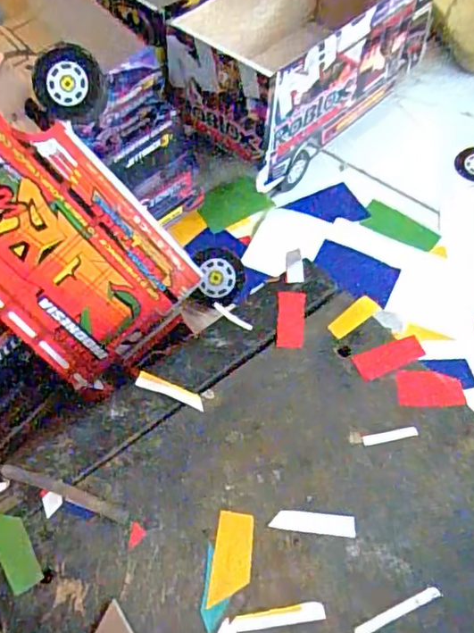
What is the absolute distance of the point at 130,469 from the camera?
12.82 inches

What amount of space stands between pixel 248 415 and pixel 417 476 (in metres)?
0.100

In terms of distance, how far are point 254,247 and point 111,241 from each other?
0.847 feet

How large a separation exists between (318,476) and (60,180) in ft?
0.899

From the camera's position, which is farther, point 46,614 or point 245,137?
point 245,137

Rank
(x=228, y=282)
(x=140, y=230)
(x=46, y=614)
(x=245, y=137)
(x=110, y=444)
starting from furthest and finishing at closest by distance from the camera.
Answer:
(x=245, y=137)
(x=228, y=282)
(x=140, y=230)
(x=110, y=444)
(x=46, y=614)

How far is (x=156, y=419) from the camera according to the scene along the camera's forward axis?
1.120 feet

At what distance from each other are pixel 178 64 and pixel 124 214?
0.209 m

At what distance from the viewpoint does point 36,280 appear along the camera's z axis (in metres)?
0.434

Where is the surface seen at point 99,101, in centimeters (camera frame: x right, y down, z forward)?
(-12.2, -18.9, 52.3)

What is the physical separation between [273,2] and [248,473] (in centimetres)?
52.3

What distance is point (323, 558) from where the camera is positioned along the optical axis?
0.304 meters

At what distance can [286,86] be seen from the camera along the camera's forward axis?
0.535m

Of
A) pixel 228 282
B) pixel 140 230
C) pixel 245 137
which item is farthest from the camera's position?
pixel 245 137

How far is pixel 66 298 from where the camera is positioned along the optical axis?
44.1 cm

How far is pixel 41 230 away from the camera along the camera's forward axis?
427mm

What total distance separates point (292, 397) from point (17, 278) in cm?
22.8

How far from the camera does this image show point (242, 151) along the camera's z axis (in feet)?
1.896

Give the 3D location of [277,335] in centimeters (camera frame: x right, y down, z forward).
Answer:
(2.5, 1.2, 37.0)

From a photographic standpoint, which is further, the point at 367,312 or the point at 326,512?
the point at 367,312

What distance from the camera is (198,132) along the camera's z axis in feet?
1.949

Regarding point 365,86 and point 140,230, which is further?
point 365,86

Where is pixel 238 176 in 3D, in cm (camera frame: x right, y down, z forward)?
(0.1, -14.0, 59.8)
